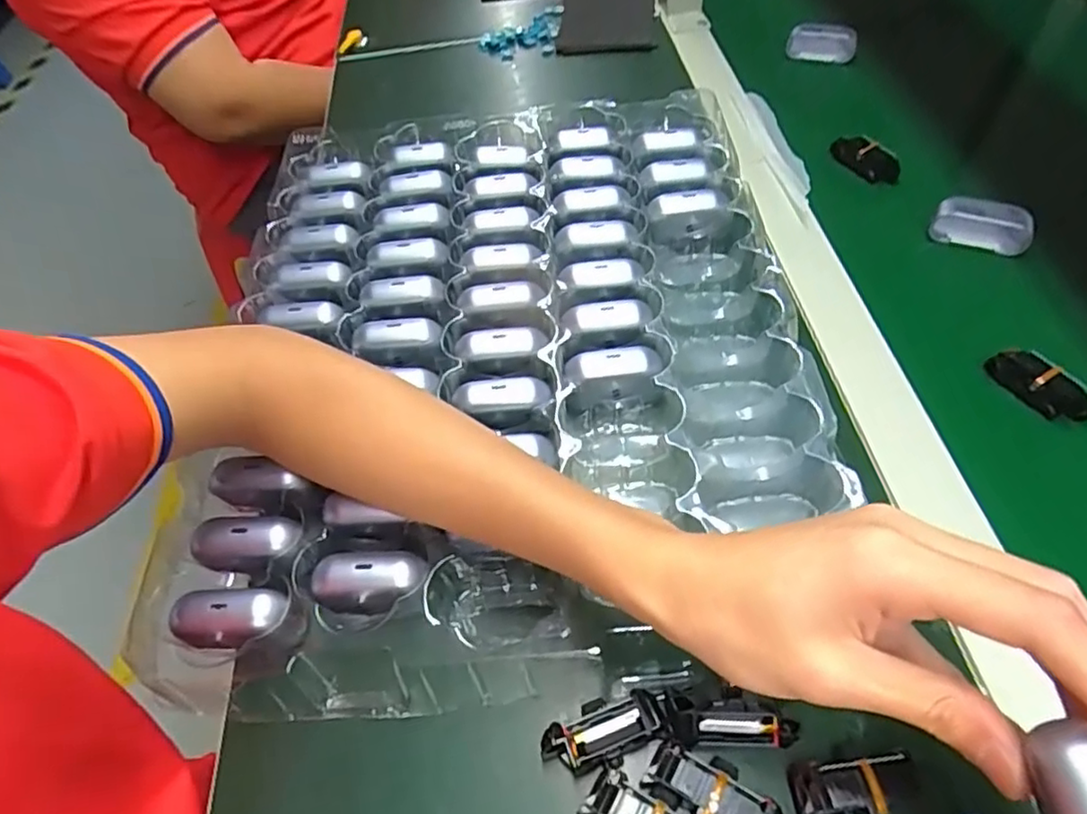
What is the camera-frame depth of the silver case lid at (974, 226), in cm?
45.8
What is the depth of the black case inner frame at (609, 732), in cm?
28.4
